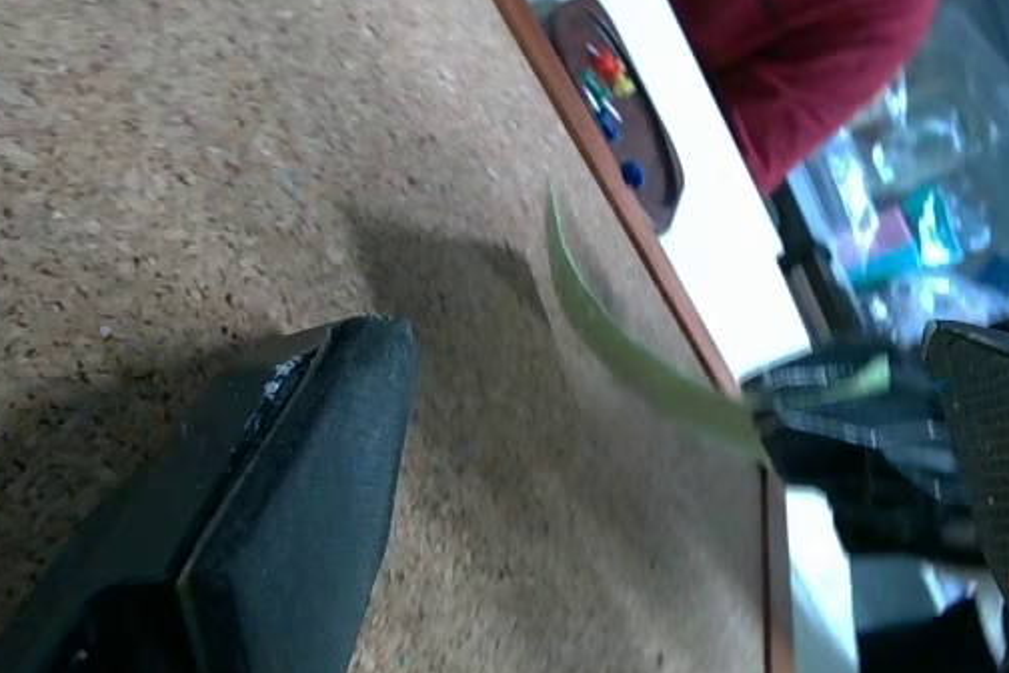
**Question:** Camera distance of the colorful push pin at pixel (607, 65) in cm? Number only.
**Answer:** 29.5

